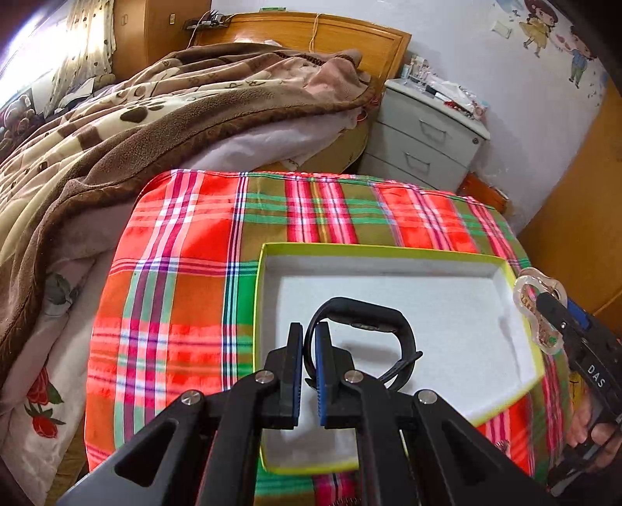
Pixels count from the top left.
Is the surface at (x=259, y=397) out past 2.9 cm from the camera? Yes.
